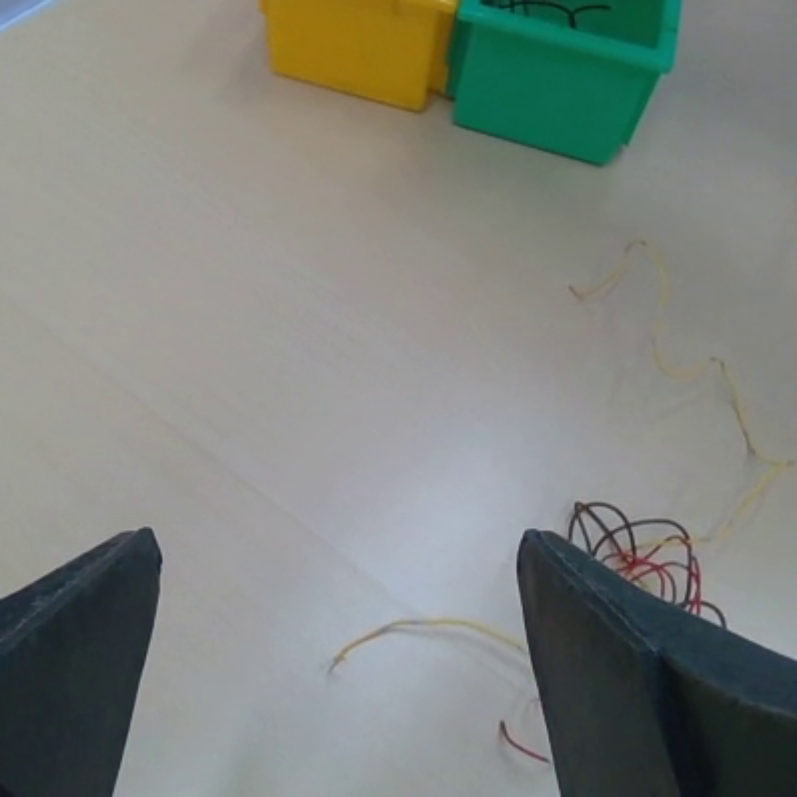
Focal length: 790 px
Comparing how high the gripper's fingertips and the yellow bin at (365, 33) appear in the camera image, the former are lower.
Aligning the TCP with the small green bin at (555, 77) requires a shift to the right.
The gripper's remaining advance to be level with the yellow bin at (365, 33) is 16 inches.
